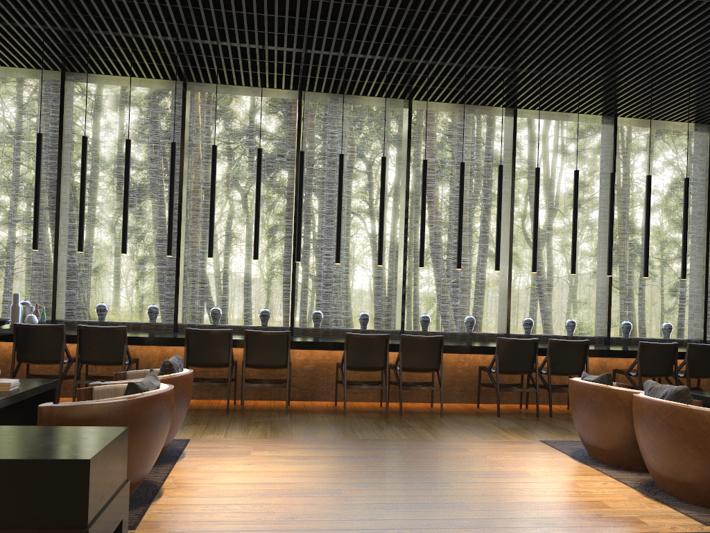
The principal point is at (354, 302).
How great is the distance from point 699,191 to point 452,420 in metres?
5.89

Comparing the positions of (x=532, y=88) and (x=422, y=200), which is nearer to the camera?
(x=422, y=200)

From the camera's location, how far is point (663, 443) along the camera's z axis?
141 inches

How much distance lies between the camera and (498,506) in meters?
3.44

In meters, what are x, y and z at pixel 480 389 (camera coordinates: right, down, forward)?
(1.41, 0.97, 6.90)

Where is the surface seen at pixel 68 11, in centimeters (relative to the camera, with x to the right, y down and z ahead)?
(-285, -290, 612)

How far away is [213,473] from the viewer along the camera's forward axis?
3892 mm

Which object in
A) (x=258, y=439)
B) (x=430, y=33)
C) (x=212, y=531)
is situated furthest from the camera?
(x=430, y=33)

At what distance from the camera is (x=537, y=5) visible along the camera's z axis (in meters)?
6.16

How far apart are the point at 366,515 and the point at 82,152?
536 centimetres

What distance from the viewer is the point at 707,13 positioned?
576 cm

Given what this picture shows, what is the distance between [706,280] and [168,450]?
8.01m

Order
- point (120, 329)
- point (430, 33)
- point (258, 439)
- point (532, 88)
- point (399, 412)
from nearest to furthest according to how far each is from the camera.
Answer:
1. point (258, 439)
2. point (120, 329)
3. point (399, 412)
4. point (430, 33)
5. point (532, 88)

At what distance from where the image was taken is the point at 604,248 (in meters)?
8.80

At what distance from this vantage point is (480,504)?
3452 millimetres

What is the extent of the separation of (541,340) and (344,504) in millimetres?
5973

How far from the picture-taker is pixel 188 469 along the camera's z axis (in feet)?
13.0

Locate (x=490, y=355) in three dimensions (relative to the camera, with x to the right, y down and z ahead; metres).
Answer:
(1.60, 0.62, 7.26)

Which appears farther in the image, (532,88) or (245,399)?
(532,88)

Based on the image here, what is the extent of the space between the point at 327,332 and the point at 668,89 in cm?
535

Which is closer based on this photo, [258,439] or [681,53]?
[258,439]

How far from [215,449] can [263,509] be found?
1397mm

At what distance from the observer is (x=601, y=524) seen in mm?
3201
